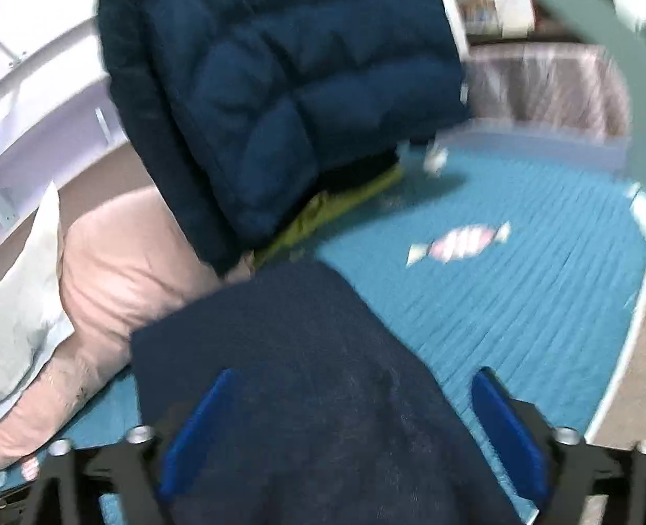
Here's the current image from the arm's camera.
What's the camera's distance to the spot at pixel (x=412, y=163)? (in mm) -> 819 mm
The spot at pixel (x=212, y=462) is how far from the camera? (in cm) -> 18.3 cm
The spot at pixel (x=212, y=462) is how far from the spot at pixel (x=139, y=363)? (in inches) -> 6.1 in
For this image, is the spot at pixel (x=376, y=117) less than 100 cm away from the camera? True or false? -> true
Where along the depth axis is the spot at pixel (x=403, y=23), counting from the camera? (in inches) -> 16.1 in
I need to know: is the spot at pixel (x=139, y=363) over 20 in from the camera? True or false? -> false
